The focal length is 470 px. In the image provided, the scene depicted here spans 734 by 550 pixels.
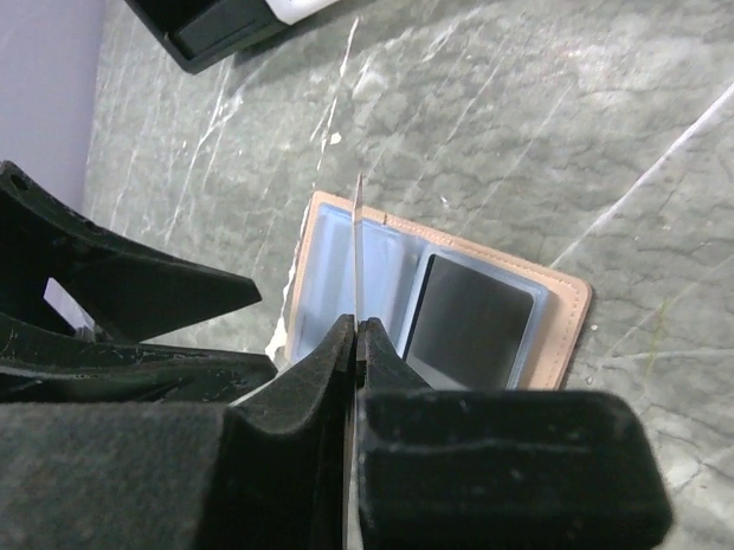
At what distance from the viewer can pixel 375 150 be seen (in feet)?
0.767

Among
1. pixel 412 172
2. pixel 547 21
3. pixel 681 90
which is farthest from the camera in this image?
pixel 412 172

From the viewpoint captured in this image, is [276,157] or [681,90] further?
[276,157]

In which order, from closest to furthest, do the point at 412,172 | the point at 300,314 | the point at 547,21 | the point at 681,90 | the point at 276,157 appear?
the point at 681,90 < the point at 547,21 < the point at 412,172 < the point at 300,314 < the point at 276,157

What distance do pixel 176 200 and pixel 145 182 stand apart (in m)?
0.085

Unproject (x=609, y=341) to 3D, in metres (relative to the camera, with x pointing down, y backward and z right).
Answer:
(0.022, -0.154, 0.081)

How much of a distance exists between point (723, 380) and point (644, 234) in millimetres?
48

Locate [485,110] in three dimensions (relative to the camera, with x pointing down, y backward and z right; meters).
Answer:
(-0.067, -0.188, 0.049)

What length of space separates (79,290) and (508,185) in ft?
0.593

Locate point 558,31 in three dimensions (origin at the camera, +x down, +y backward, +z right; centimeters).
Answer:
(-8.9, -16.6, 7.0)

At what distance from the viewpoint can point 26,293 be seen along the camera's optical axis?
18.7 cm

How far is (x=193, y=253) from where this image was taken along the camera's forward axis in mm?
387

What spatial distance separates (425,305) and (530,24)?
11.9 cm

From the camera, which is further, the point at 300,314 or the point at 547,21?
the point at 300,314

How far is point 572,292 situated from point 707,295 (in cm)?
3.9

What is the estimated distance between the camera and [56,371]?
0.149 m

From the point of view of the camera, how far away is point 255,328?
316mm

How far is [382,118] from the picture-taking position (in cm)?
23.0

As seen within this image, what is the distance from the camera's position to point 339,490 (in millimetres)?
69

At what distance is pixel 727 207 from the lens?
0.427ft

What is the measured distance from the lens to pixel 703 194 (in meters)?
0.134

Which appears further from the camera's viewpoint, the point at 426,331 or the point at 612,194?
the point at 426,331

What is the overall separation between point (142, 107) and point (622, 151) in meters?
0.473
